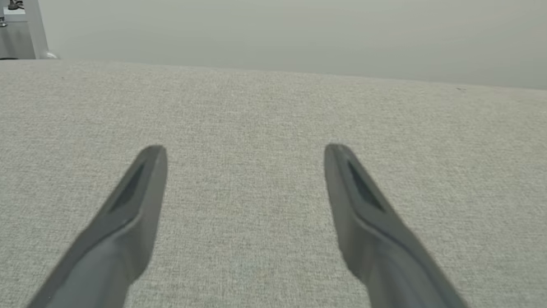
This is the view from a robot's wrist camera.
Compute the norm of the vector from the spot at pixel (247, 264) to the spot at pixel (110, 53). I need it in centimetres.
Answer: 61.1
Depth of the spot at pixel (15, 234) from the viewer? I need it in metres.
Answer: 0.235
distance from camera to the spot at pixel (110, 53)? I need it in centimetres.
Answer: 71.5
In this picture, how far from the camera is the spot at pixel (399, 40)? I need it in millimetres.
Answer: 688
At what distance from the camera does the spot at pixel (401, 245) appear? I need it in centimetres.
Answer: 7.7
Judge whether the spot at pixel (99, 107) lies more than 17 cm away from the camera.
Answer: yep
